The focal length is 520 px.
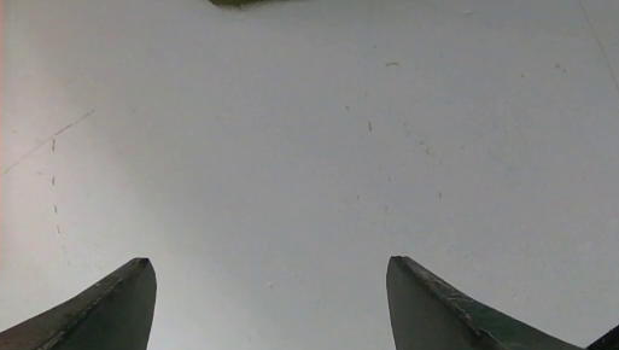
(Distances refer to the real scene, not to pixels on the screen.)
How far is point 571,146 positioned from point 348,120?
0.495ft

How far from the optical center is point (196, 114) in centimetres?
28.3

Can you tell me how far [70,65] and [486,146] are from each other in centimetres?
24.5

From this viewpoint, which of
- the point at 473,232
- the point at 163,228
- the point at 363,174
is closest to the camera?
the point at 163,228

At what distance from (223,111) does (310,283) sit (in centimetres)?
11.4

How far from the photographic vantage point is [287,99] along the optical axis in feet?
0.97

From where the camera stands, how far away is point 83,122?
27.0 cm

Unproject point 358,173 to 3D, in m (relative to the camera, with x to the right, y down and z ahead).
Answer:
(0.029, -0.001, 0.311)

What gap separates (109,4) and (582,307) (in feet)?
1.16

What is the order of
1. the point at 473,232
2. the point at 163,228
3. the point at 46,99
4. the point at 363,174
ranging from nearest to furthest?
1. the point at 46,99
2. the point at 163,228
3. the point at 363,174
4. the point at 473,232

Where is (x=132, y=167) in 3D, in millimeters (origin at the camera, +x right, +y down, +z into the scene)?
(-97, -4, 279)

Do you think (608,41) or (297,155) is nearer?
(297,155)

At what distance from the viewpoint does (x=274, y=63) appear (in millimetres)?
290

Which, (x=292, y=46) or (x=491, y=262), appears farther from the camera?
(x=491, y=262)

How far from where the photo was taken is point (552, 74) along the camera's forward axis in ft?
1.09

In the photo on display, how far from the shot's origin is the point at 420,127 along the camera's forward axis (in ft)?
1.04

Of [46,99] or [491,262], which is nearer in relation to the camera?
[46,99]

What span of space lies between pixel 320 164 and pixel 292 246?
0.168ft

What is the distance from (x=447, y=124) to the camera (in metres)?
0.32

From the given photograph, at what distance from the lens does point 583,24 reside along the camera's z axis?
1.096 ft

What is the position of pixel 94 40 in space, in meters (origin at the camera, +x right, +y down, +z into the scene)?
(-0.112, -0.070, 0.266)

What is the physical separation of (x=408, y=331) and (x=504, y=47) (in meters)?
0.25

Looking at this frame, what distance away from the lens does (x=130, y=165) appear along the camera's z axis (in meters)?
0.28
